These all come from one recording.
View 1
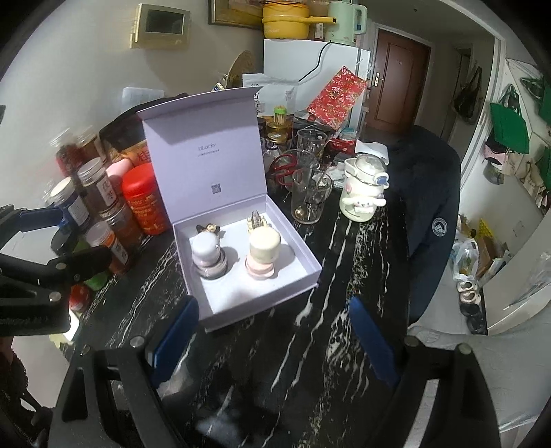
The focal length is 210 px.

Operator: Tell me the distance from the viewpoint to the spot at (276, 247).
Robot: 13.8 inches
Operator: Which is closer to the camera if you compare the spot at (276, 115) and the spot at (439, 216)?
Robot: the spot at (439, 216)
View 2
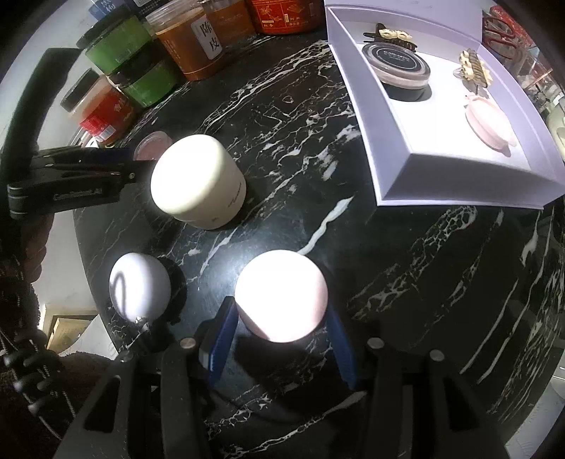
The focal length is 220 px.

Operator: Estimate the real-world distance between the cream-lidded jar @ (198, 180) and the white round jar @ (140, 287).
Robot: 3.1 inches
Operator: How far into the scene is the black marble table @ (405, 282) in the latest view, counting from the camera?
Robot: 4.8 inches
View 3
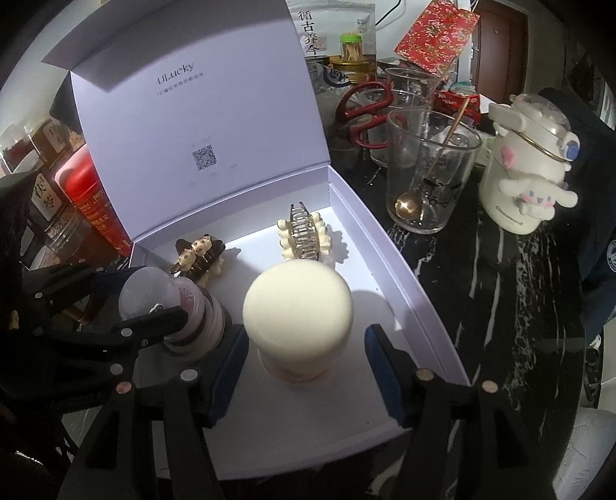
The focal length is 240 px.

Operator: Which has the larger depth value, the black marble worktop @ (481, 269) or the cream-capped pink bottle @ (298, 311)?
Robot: the black marble worktop
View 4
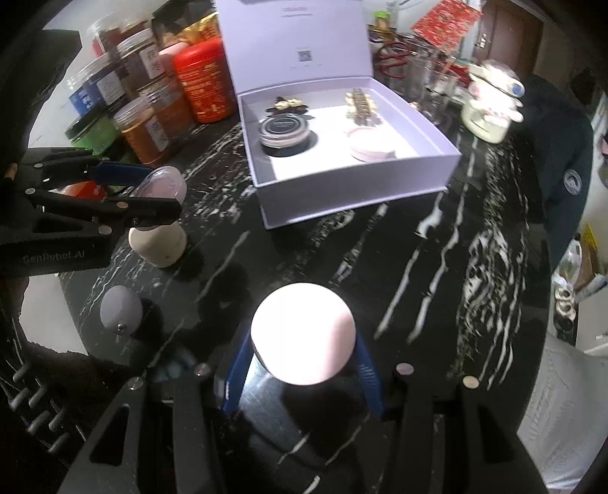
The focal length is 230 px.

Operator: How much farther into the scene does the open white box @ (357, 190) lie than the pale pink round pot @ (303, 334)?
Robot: 4.5 inches
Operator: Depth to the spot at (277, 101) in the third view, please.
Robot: 6.8 inches
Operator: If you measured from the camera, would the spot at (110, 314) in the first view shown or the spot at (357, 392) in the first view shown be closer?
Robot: the spot at (357, 392) in the first view shown
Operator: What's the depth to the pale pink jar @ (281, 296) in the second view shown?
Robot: 4.3 inches
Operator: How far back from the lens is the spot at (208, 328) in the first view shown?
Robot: 12.8 inches
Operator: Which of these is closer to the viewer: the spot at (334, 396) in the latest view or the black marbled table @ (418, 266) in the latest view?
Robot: the spot at (334, 396) in the latest view
